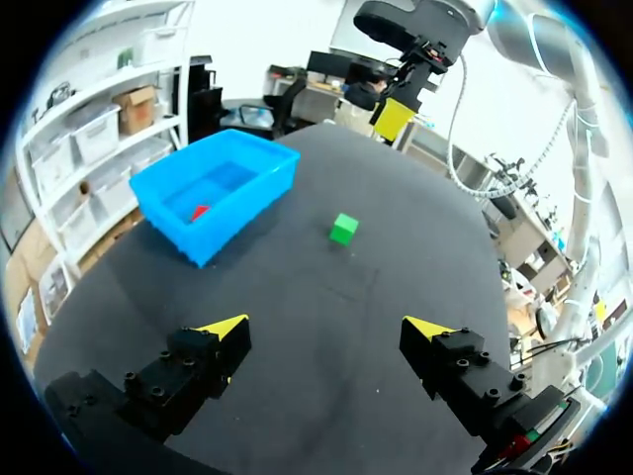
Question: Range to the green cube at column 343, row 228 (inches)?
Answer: 11.4 in

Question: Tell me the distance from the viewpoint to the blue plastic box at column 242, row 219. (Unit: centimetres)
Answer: 26.5 cm

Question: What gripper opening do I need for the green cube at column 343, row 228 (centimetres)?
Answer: 3.3 cm

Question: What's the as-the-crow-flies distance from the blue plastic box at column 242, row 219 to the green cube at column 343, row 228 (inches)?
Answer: 5.5 in

